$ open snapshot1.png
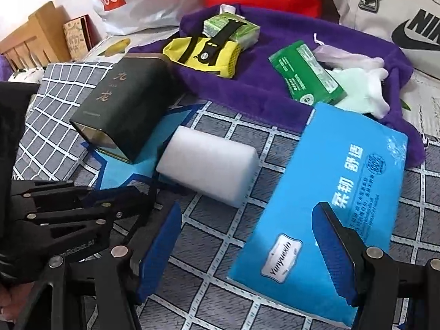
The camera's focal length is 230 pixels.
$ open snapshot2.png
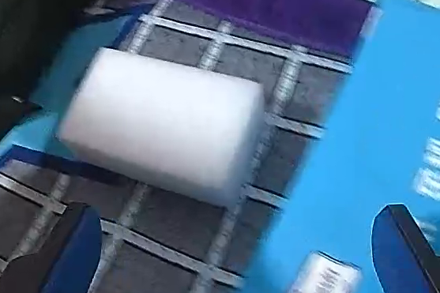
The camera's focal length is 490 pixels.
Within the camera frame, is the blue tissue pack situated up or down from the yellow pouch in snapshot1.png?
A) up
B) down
B
